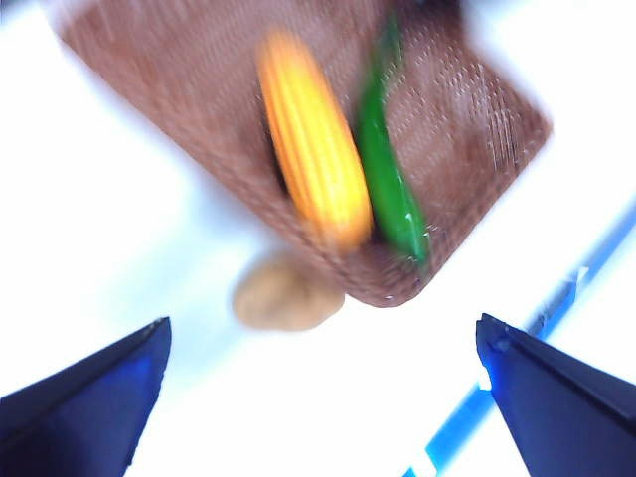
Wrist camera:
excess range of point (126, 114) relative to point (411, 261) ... 0.089 meters
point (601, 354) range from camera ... 0.412 meters
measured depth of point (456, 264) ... 0.409 meters
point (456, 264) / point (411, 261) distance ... 0.106 meters
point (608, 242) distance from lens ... 0.430 meters
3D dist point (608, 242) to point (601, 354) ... 0.104 meters
